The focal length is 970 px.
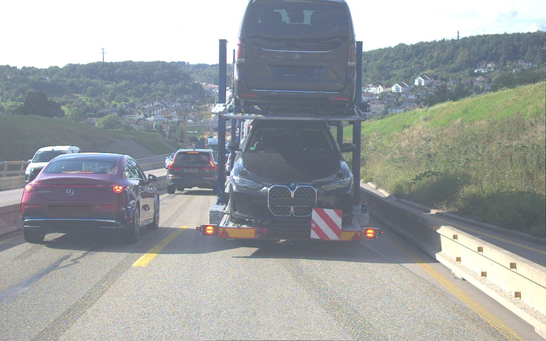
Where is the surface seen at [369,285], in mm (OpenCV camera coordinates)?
(1128, 1348, 11192)

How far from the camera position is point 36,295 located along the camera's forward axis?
10218mm

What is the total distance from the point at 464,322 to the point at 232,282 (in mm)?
3379

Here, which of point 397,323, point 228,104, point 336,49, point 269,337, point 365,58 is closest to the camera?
point 269,337

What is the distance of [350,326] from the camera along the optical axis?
8581 mm

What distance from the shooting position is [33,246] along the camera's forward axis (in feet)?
49.0

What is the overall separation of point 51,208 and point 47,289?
384 centimetres

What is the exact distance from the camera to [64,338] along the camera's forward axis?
800cm

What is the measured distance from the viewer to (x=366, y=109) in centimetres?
1574

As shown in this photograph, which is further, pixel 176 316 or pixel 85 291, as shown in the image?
pixel 85 291

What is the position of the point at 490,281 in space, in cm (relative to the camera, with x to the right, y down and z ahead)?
(236, 122, 1047)

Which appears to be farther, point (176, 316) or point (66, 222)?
point (66, 222)

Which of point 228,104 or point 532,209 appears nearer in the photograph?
point 228,104

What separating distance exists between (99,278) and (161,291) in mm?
1333

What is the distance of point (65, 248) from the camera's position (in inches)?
594

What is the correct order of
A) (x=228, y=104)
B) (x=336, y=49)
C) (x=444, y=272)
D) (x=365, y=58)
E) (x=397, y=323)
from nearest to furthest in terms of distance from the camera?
(x=397, y=323) → (x=444, y=272) → (x=336, y=49) → (x=228, y=104) → (x=365, y=58)

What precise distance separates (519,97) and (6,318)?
209ft

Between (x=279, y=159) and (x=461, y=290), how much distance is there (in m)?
5.72

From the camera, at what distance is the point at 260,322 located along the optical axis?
8.68 m

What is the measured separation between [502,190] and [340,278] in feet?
39.2

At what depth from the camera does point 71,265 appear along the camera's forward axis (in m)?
12.9

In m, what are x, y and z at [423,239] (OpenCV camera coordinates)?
(2.44, 1.16, 15.69)

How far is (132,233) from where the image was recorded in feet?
49.5
